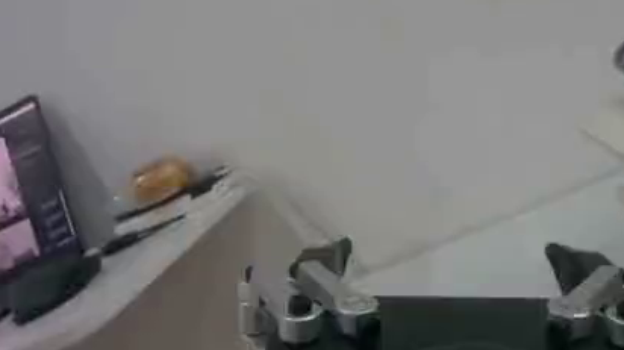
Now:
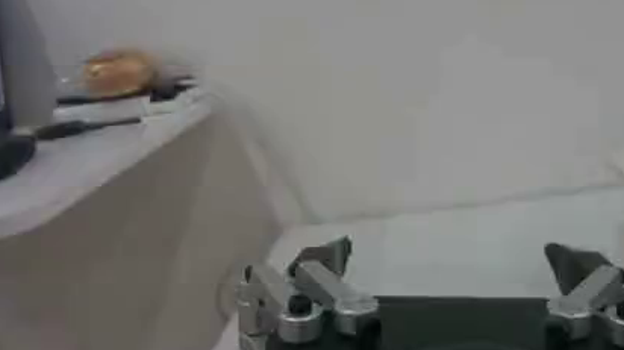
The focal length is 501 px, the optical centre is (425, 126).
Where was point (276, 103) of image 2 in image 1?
[303, 170]
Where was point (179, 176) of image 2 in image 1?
[236, 260]
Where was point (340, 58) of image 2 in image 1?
[348, 113]
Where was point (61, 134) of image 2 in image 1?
[121, 245]
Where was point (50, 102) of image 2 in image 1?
[110, 221]
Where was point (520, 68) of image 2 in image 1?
[515, 76]
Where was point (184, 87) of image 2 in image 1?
[219, 177]
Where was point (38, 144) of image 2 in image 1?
[104, 258]
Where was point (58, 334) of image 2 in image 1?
out of view
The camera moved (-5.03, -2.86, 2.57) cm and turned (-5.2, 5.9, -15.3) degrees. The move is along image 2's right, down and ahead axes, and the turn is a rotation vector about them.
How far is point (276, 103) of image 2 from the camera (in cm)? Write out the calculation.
Same point in image 1: (303, 170)
Lens distortion: small
Corrected for the turn = (303, 170) rotated by (5.2, -5.9, 15.3) degrees = (246, 84)
Parallax in x = 246 - 276 = -30 px
Pixels from centre = 246 - 425 = -179 px
Depth = (focal length · move right - pixels from centre · move ahead) / parallax = (501 · (-5.03) - (-179) · 2.57) / (-30) = (-2520.03 - (-460.03)) / (-30) = -2060 / (-30) = 68.7 cm
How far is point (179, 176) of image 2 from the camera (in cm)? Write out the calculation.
Same point in image 1: (236, 260)
Lens distortion: small
Corrected for the turn = (236, 260) rotated by (5.2, -5.9, 15.3) degrees = (154, 155)
Parallax in x = 154 - 179 = -25 px
Pixels from centre = 154 - 425 = -271 px
Depth = (focal length · move right - pixels from centre · move ahead) / parallax = (501 · (-5.03) - (-271) · 2.57) / (-25) = (-2520.03 - (-696.47)) / (-25) = -1823.56 / (-25) = 72.9 cm
